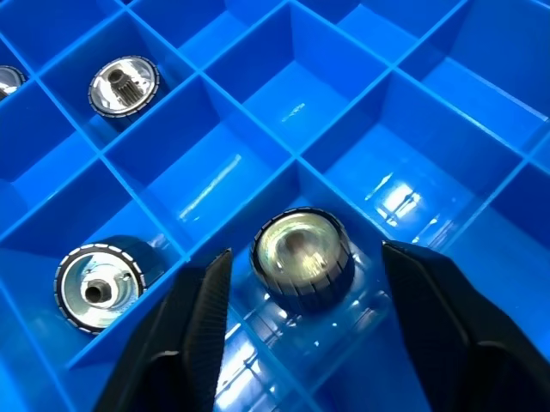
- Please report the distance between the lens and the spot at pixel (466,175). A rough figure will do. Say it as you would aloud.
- thirteen centimetres
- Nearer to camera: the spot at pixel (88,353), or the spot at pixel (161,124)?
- the spot at pixel (88,353)
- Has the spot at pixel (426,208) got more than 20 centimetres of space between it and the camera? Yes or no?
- no
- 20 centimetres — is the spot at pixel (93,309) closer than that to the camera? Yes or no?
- yes
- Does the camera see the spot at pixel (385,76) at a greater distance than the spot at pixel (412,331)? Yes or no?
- yes
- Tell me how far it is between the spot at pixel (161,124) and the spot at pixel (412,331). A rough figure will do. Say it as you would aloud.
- twelve centimetres
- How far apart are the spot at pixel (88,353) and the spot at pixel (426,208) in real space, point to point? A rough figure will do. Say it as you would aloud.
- thirteen centimetres
